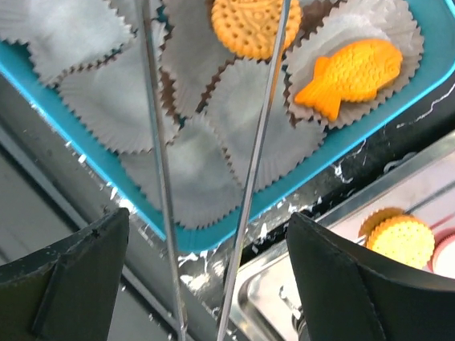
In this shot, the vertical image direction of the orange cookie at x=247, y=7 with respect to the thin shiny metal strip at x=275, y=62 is up.
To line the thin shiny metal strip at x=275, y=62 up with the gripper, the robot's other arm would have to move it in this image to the left.
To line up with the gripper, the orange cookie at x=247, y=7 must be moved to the left in this image.
